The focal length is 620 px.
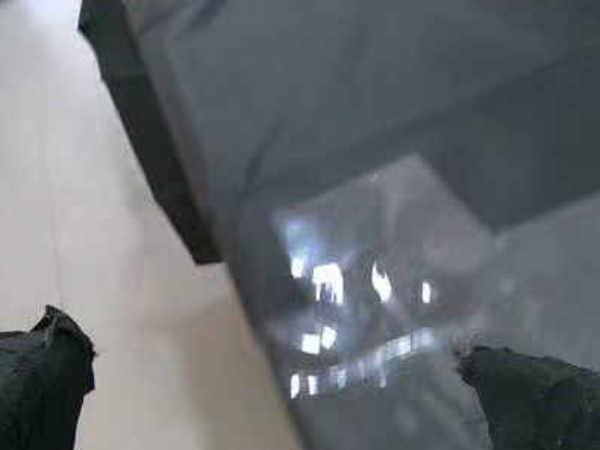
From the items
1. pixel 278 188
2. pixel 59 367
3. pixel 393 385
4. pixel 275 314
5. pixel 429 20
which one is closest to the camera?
pixel 59 367

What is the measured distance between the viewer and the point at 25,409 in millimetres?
70

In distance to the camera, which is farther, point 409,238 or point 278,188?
point 278,188

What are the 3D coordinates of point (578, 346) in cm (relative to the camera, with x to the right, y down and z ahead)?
(6.8, 3.0, 15.5)

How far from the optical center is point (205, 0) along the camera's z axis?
1.336 feet

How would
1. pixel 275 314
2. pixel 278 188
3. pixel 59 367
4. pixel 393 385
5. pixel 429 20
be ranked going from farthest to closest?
1. pixel 429 20
2. pixel 278 188
3. pixel 275 314
4. pixel 393 385
5. pixel 59 367

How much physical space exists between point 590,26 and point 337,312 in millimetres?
168

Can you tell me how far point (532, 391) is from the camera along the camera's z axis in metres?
0.084

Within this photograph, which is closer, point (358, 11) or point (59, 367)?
point (59, 367)

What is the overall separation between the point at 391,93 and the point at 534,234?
10.6 cm

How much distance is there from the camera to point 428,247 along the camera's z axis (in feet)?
0.646

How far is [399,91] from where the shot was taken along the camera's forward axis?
0.271 meters

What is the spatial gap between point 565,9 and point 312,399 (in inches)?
8.27

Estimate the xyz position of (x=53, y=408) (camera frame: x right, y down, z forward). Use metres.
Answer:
(-0.033, 0.025, 0.078)

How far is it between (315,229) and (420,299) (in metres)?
0.053

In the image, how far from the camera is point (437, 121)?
248mm

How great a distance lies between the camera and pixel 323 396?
0.164 m

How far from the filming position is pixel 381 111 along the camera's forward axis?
0.867 ft

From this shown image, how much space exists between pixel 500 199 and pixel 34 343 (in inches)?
6.30

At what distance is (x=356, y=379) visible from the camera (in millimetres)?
165

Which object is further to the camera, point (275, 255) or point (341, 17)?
point (341, 17)

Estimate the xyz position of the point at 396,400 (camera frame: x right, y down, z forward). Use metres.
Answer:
(0.024, 0.045, 0.156)
